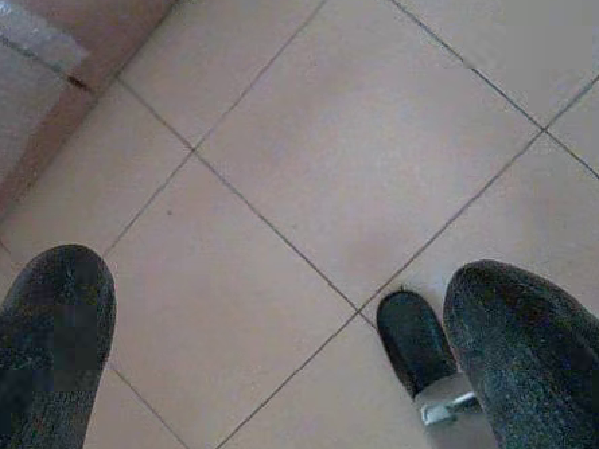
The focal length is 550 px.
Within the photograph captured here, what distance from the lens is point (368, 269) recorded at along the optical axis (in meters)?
0.65

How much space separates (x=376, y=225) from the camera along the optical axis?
65.0 centimetres

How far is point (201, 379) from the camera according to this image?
676mm

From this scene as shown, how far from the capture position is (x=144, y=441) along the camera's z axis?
0.68 meters

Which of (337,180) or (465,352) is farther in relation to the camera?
(337,180)

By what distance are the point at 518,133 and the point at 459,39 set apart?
122 mm

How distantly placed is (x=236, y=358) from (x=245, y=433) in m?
0.10

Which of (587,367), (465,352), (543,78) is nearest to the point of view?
(587,367)

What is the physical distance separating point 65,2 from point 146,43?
0.23 meters

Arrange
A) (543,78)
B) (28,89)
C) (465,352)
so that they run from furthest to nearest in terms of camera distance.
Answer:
(543,78)
(28,89)
(465,352)

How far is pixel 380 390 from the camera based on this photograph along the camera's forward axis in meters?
0.64

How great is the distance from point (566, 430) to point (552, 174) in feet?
2.00

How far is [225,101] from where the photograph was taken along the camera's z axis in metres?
0.67

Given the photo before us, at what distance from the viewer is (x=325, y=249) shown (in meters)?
0.66

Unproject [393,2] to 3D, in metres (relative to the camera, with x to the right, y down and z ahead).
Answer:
(0.104, -0.249, 0.643)

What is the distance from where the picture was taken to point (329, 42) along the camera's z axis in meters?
0.65

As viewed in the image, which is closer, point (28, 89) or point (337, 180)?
point (28, 89)

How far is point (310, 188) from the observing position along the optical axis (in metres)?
0.66

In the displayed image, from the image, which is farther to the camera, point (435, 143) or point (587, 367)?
point (435, 143)

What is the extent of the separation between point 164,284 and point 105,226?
108mm

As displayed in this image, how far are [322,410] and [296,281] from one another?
6.27 inches

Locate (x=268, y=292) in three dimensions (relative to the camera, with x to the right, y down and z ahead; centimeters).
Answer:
(-3.9, 8.4, 67.0)

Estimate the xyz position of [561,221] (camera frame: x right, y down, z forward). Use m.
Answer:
(0.284, -0.003, 0.623)
